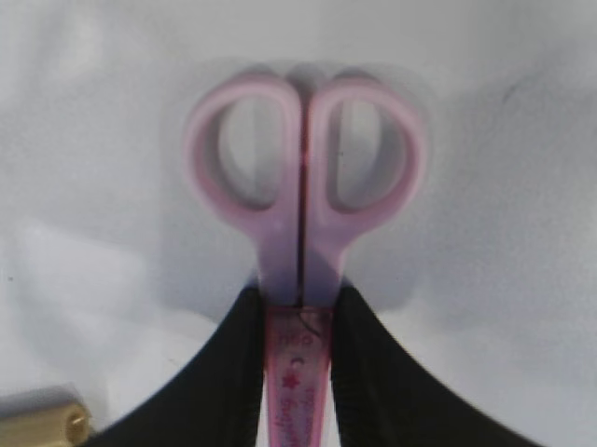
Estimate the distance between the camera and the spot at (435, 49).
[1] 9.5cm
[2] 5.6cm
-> 1
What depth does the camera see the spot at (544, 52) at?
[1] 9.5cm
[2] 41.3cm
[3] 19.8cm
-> 1
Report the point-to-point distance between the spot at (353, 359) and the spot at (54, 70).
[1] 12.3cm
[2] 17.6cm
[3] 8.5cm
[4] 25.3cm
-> 3
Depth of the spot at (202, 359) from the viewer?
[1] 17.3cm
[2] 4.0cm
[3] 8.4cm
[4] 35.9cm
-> 3
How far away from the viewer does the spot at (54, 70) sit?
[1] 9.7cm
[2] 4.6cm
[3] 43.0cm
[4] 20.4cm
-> 1
